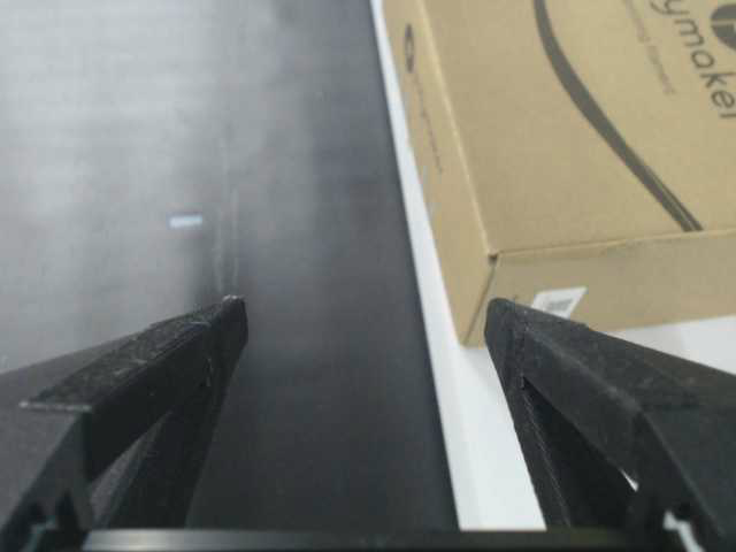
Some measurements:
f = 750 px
How far is point (575,240) from me, looking through this camera?
Options: 285 mm | 1035 mm | 543 mm
285 mm
Between point (37,193) and point (675,166), what's closest to the camera?
Options: point (675,166) | point (37,193)
point (675,166)
Under 210 mm from the camera, point (615,33)?
Options: Yes | No
No
Camera-to-point (389,214) range?
Options: 239 mm | 127 mm | 448 mm | 842 mm
448 mm
Checking: how far is point (330,283) from my camera right now?
Options: 423 mm | 211 mm
423 mm
40 mm — is point (676,409) closer than that to the camera?
Options: Yes | No
No
Please compute the straight-line distance between point (575,240) and point (37,193).
Options: 503 mm | 320 mm
320 mm
